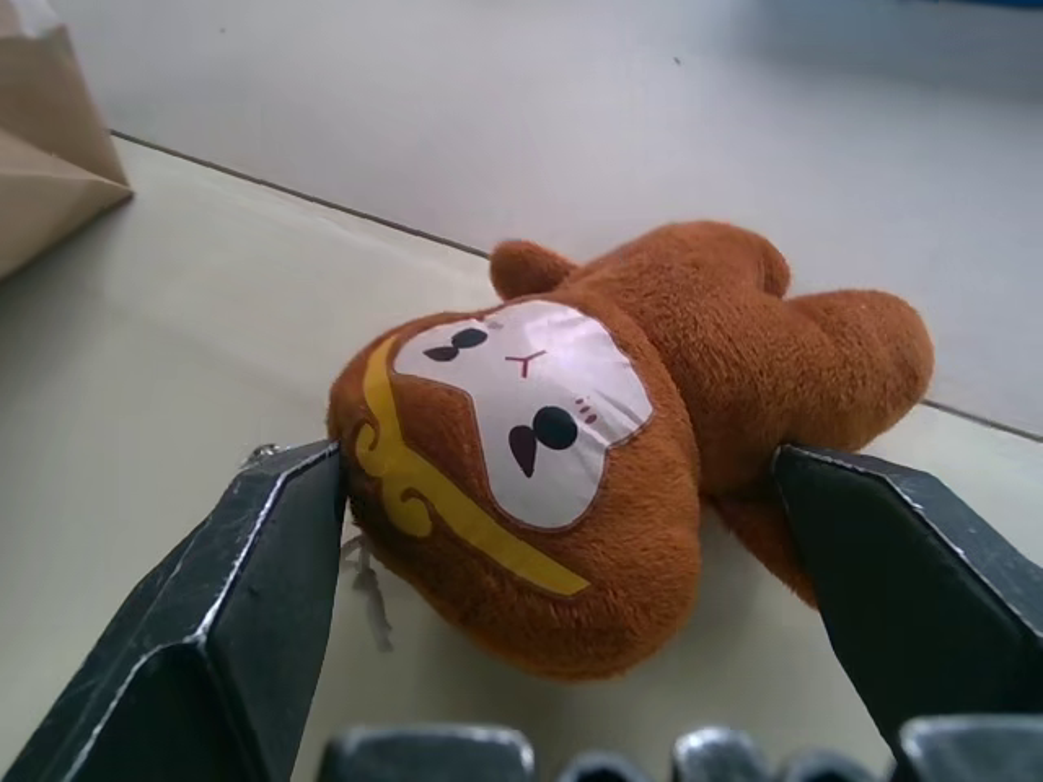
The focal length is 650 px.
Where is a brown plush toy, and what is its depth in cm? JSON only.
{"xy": [538, 440], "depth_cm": 9.4}
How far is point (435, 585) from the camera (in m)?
0.09
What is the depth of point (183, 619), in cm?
5.9
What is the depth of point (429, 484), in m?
0.09
